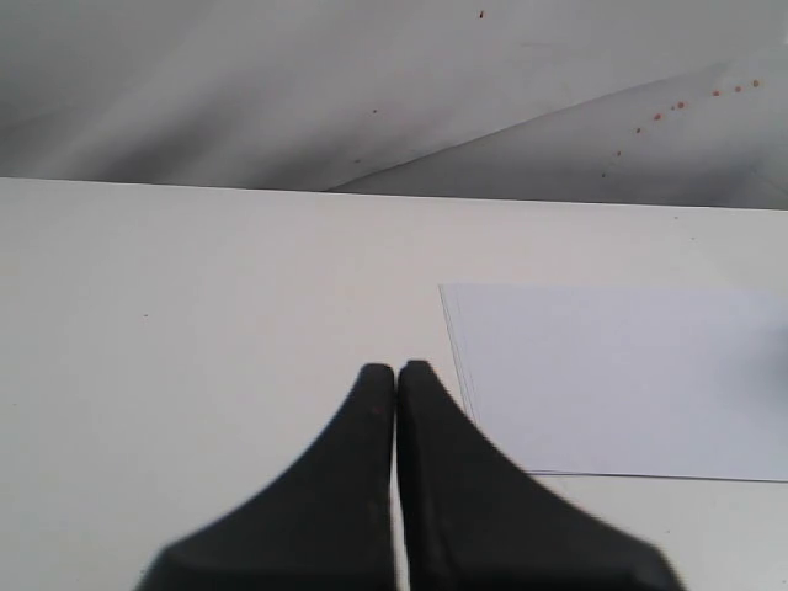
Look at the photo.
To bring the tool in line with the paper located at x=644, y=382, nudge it right.
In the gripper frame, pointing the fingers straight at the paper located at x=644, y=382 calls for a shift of 182 mm right and 162 mm down.
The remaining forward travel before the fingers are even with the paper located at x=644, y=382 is 287 mm.
